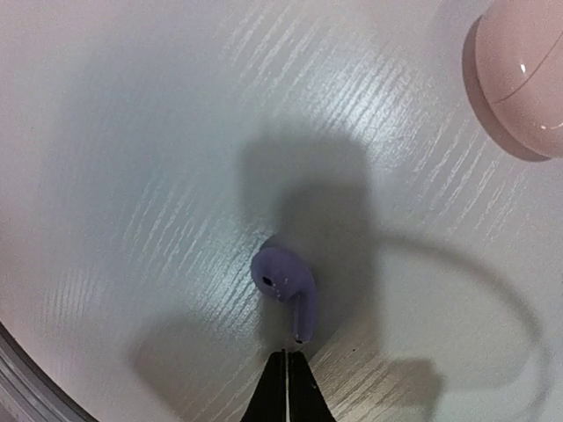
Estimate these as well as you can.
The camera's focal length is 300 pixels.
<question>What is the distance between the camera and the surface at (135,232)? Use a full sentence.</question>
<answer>In camera coordinates, the surface at (135,232) has a depth of 9.6 cm.</answer>
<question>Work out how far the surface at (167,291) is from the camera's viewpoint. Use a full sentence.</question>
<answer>The surface at (167,291) appears at a camera distance of 9.8 cm.</answer>
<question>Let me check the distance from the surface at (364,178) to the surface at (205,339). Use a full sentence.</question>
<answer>The estimated distance from the surface at (205,339) to the surface at (364,178) is 7.8 cm.</answer>
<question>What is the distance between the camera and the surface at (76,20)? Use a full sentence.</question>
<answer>The z-distance from the camera to the surface at (76,20) is 8.5 cm.</answer>
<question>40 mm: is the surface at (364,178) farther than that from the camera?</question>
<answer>yes</answer>
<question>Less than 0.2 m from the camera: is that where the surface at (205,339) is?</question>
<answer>yes</answer>
